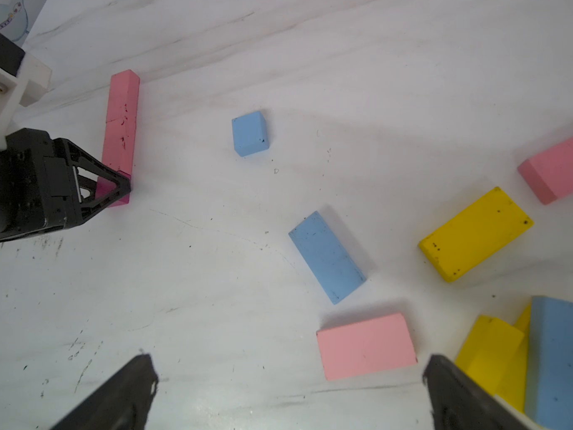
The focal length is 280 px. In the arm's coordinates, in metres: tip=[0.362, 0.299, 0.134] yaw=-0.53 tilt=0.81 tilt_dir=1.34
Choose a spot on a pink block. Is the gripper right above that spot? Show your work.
Pink block: pixel (366, 346)
Going straight down, the gripper lands at: (333, 343)
Offset right in the picture ≈ 0.022 m
Offset up in the picture ≈ -0.001 m
Picture right, in the arm's axes = (cos(yaw), sin(yaw)) = (cos(-0.53), sin(-0.53)) = (0.863, -0.506)
Picture up, in the arm's axes = (-sin(yaw), cos(yaw)) = (0.506, 0.863)
Move = offset right × picture right + offset up × picture up = 0.022 × (0.863, -0.506) + (-0.001) × (0.506, 0.863) = (0.018, -0.012) m
New position = tip + move = (0.362, 0.299) + (0.018, -0.012) = (0.380, 0.287) m
Length of the move = √(0.018² + (-0.012)²) = 0.022 m
Lined up (within 0.02 m)? 0.022 ≥ 0.02, so no
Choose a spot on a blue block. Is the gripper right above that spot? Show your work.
Blue block: pixel (569, 365)
Going straight down, the gripper lands at: (333, 343)
Offset right in the picture ≈ 0.123 m
Offset up in the picture ≈ -0.004 m
Picture right, in the arm's axes = (cos(yaw), sin(yaw)) = (cos(-0.53), sin(-0.53)) = (0.863, -0.506)
Picture up, in the arm's axes = (-sin(yaw), cos(yaw)) = (0.506, 0.863)
Move = offset right × picture right + offset up × picture up = 0.123 × (0.863, -0.506) + (-0.004) × (0.506, 0.863) = (0.104, -0.066) m
New position = tip + move = (0.362, 0.299) + (0.104, -0.066) = (0.466, 0.233) m
Length of the move = √(0.104² + (-0.066)²) = 0.123 m
Lined up (within 0.02 m)? 0.123 ≥ 0.02, so no
